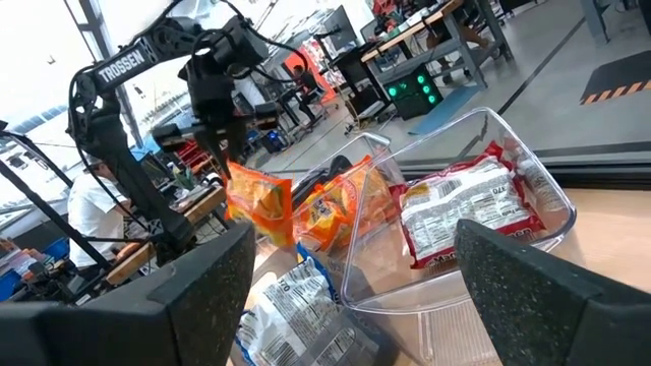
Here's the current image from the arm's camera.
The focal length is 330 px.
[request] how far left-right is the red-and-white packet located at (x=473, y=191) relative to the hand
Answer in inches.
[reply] Just about 5.3 inches right.
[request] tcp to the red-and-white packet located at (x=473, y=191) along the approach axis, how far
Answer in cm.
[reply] I'd say 20.3 centimetres.
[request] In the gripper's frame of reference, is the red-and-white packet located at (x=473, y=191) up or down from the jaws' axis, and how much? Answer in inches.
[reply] Move 2.6 inches down.
